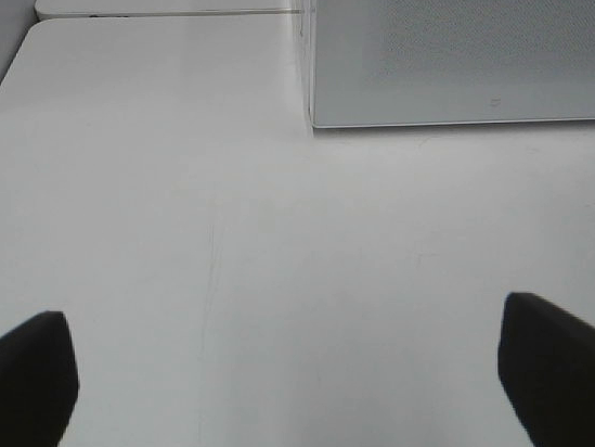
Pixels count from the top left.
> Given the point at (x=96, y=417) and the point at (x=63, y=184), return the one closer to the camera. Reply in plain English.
Closer: the point at (x=96, y=417)
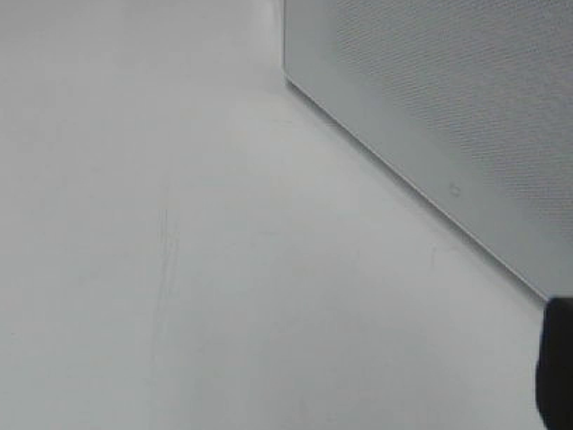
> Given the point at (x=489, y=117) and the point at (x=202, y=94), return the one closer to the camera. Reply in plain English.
Closer: the point at (x=489, y=117)
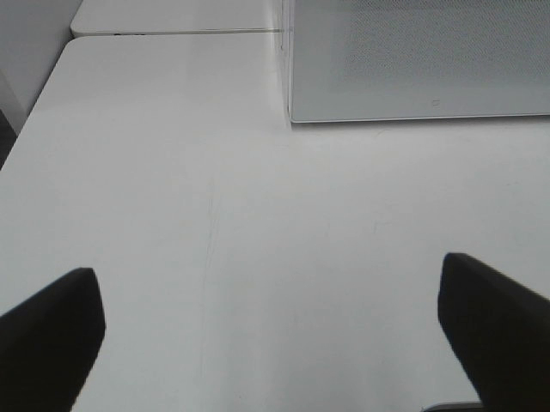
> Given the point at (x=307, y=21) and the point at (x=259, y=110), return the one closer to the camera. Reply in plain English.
Closer: the point at (x=307, y=21)
